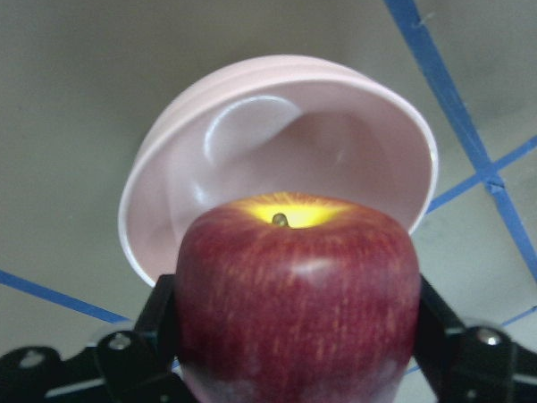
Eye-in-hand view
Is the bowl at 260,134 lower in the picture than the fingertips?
No.
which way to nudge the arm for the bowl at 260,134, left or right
From the hand's current position, the bowl at 260,134 is to the left.
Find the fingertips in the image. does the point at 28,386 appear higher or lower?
In the image, the point at 28,386 appears lower than the fingertips.
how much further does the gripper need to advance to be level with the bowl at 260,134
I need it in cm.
Ignoring sideways offset, the bowl at 260,134 is ahead of the fingertips along the approach axis by 5.2 cm.
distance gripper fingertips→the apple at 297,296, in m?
Measured from the fingertips, the apple at 297,296 is 0.053 m away.
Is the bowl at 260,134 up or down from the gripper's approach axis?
For pointing at the bowl at 260,134, the required vertical shift in the gripper's own frame is up.
